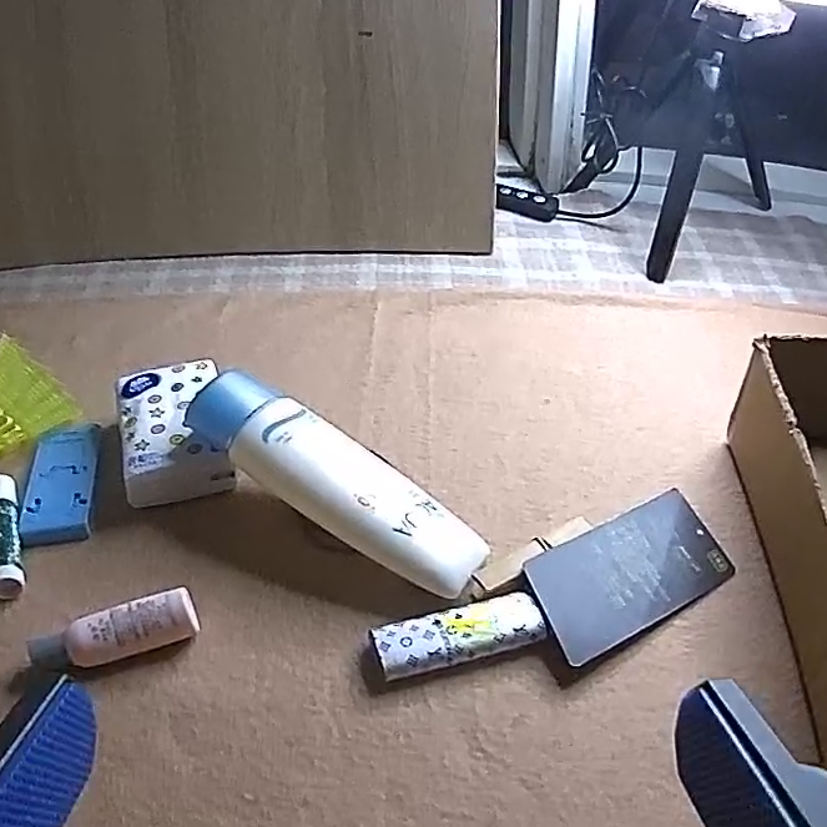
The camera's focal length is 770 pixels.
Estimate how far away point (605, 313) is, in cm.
46.4
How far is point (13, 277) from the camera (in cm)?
54.0
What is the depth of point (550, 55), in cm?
51.2
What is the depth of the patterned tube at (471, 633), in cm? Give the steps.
Real size ≈ 6.9 cm
Opposite edges: (374, 659), (540, 616)
Size in the image = √((540 - 374)² + (659 - 616)²) = 171 px
Depth = focal length · real size / size in the image = 770 · 6.9 / 171 = 31.1 cm
